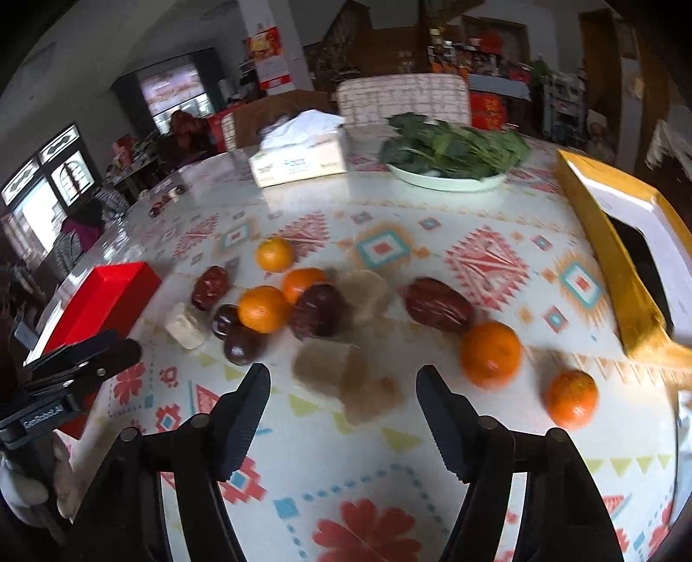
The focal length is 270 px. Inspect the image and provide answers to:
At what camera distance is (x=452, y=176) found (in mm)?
248

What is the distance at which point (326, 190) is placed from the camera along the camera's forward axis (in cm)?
33.1

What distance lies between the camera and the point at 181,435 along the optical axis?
2.47 inches

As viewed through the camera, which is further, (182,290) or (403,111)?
(403,111)

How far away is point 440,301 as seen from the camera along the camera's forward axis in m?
0.149

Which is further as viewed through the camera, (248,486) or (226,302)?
(226,302)

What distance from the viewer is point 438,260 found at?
0.207 meters

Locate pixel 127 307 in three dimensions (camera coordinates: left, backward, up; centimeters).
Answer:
(25.0, -23.6, -1.0)

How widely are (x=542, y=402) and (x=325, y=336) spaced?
0.141m

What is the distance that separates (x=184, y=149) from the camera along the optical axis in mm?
2732

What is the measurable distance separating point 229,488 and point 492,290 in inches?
8.87

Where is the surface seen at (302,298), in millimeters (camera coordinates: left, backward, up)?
(21, -145, 0)

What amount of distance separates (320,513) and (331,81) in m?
3.914

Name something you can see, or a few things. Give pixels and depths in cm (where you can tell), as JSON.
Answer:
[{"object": "gold box", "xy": [614, 259]}, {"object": "blurred pale block", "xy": [333, 366], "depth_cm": 13.1}]

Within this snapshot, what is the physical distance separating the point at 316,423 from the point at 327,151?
1.096 feet

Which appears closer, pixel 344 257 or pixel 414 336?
pixel 414 336

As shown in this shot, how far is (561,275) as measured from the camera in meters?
0.167

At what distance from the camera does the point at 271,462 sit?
0.429 ft
